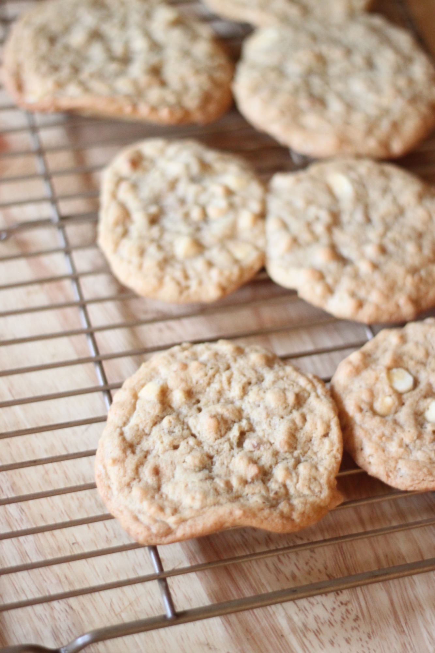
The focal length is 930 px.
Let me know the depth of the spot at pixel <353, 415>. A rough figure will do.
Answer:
31 centimeters
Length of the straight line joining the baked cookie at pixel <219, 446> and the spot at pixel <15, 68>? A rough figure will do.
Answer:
19 centimeters
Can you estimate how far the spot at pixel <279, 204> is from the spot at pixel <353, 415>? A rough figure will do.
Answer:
9 centimeters
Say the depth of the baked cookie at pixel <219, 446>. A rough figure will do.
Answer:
30 centimeters
